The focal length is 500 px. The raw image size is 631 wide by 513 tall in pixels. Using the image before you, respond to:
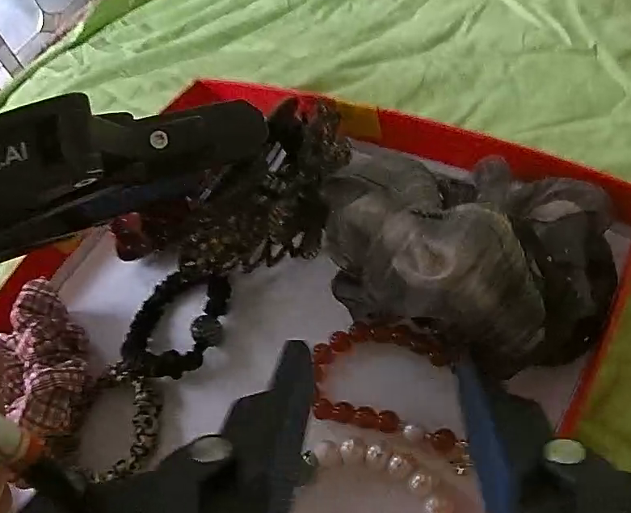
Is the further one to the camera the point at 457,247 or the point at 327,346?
the point at 327,346

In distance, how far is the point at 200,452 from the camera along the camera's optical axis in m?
0.082

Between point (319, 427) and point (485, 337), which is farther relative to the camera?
point (319, 427)

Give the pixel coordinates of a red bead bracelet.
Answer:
(376, 372)

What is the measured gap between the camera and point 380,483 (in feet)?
0.482

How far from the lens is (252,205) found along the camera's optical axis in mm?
199

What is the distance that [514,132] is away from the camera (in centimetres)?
21.8

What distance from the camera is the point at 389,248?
118mm

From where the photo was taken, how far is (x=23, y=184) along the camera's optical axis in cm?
8.8

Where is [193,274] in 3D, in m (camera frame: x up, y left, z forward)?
(-0.008, 0.054, 0.216)

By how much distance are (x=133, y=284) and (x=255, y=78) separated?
0.160m

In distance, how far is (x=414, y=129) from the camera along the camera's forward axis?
204mm

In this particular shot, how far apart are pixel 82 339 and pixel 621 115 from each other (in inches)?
11.04

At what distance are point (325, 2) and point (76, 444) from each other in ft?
1.123

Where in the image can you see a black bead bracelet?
(182,325)

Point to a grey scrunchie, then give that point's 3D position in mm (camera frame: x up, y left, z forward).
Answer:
[457, 252], at (1, -32, 109)

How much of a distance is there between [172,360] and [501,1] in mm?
289

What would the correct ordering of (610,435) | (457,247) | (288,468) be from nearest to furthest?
(288,468) → (457,247) → (610,435)

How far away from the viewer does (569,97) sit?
21.7cm

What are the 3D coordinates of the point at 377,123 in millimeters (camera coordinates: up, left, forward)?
(60, -27, 217)
